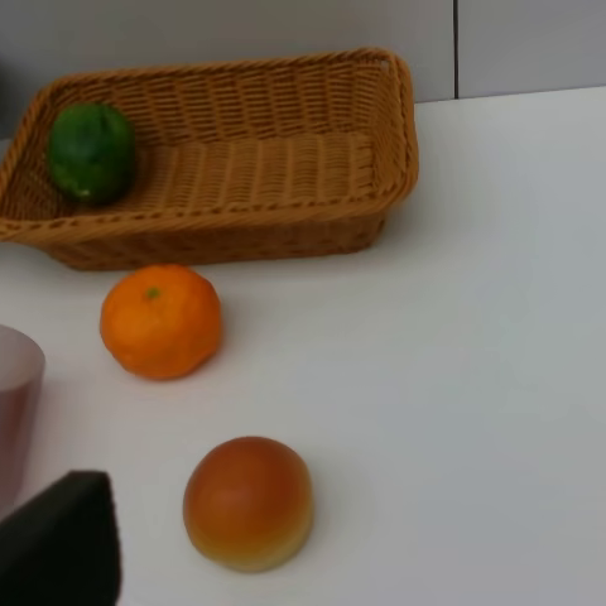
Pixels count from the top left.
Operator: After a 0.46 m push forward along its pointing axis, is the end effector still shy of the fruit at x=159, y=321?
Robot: No.
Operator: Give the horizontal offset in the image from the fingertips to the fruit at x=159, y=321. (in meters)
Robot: Left by 0.133 m.
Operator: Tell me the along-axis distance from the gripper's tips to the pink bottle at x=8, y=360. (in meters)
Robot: 0.303 m.
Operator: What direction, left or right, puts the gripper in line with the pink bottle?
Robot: Left.
